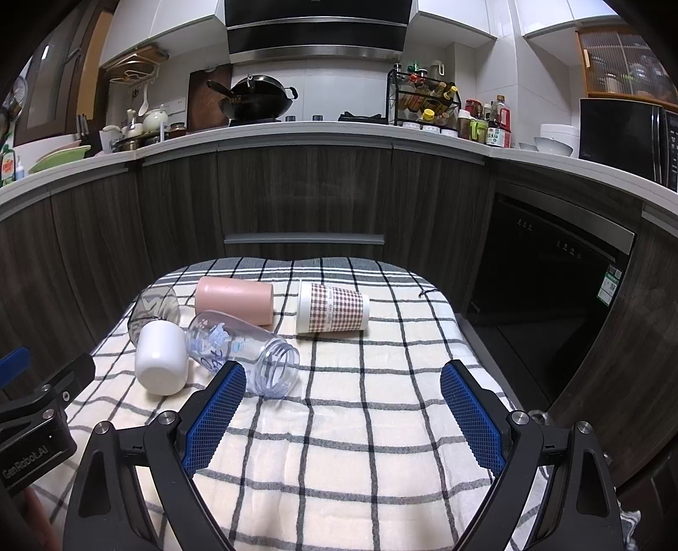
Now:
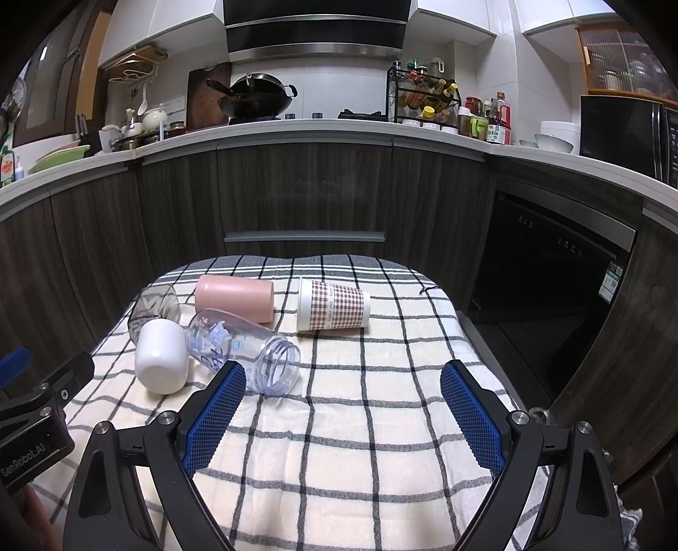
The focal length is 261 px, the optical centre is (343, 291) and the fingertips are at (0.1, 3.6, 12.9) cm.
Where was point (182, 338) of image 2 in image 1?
[182, 340]
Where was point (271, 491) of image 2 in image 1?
[270, 493]
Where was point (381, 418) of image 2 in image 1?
[379, 420]
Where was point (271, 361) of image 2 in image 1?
[271, 363]
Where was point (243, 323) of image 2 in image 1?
[242, 325]
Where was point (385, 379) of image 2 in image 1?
[384, 382]
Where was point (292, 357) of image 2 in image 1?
[291, 360]
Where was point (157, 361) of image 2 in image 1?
[157, 362]
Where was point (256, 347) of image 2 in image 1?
[255, 349]
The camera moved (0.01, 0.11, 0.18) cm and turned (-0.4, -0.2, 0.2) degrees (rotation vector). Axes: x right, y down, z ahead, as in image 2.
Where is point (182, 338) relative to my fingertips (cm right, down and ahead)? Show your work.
In image 1: (182, 340)
Lens distortion: too large to triangulate
Estimated depth ≈ 25.6 cm
Right of the camera ≈ -18.5 cm
Down from the camera ≈ 5.5 cm
From the fingertips = (right, down, depth) - fingertips = (-18.5, 5.5, 25.6) - (0.1, 3.6, 12.9) = (-18.6, 1.9, 12.7) cm
Between the fingers? no
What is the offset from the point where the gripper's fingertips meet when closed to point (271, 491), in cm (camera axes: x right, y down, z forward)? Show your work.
In image 1: (270, 493)
Lens distortion: too large to triangulate
Estimated depth ≈ 16.1 cm
Right of the camera ≈ -5.9 cm
Down from the camera ≈ 16.4 cm
From the fingertips = (right, down, depth) - fingertips = (-5.9, 16.4, 16.1) - (0.1, 3.6, 12.9) = (-6.0, 12.8, 3.2) cm
Between the fingers? no
